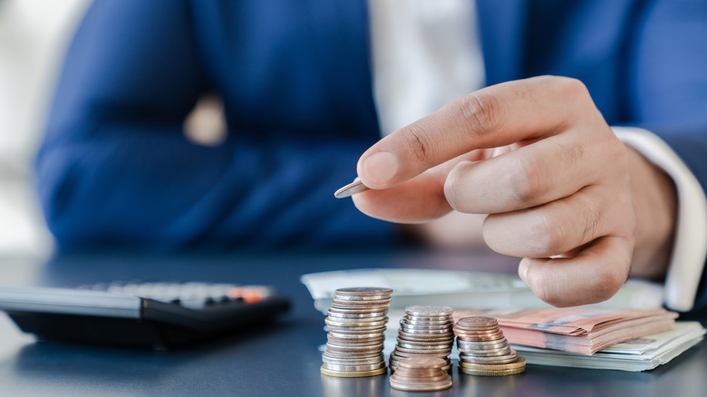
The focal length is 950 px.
In this picture, how far from the camera is the gold coin at (353, 372)? about 38.4cm
Which sits closer to the camera, the spot at pixel (212, 335) or the copper coin at (421, 363), in this frame? the copper coin at (421, 363)
What's the depth to the silver coin at (352, 360)? about 38.6cm
depth from camera for the spot at pixel (454, 192) about 43.8cm
What's the straight distance from the gold coin at (353, 372) over to the silver coin at (352, 360)? about 0.5cm
